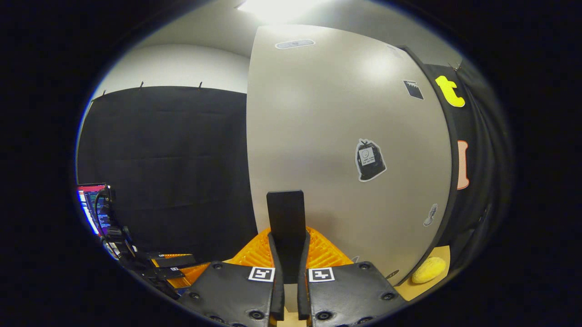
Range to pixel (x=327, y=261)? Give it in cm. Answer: 7.2 cm.
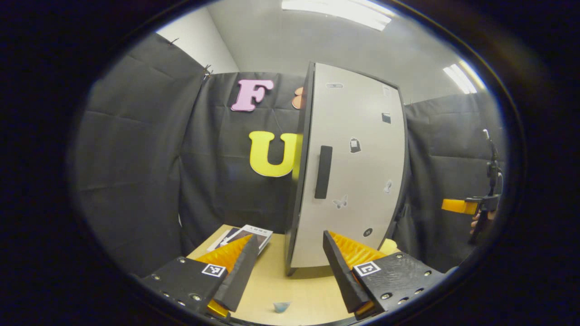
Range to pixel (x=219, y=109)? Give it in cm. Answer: 96.8 cm.
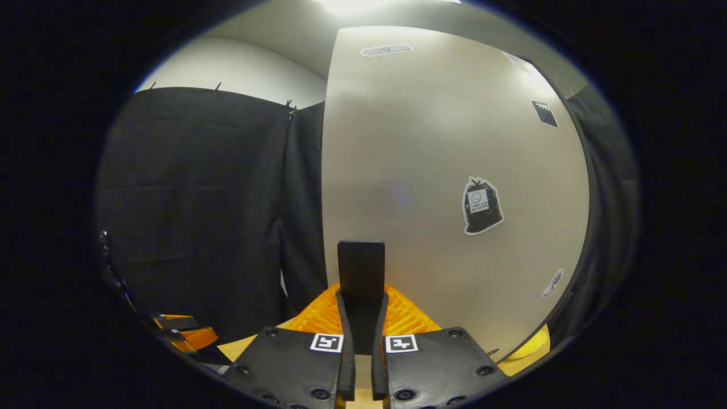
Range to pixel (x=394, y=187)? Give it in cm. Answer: 13.0 cm.
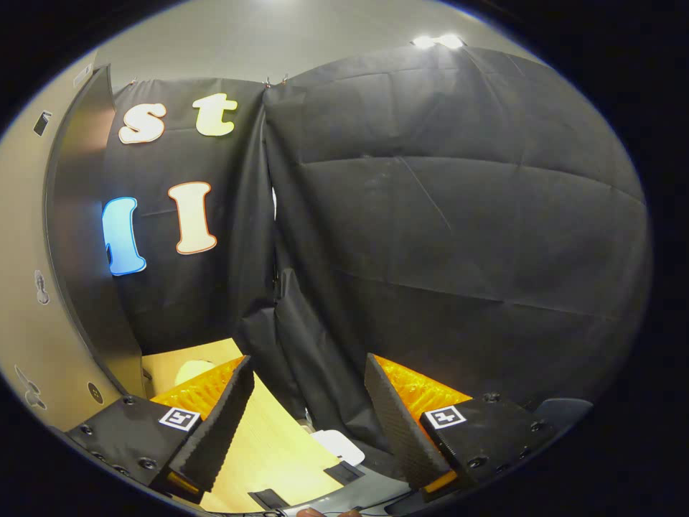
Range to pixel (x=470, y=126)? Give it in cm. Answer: 39.6 cm.
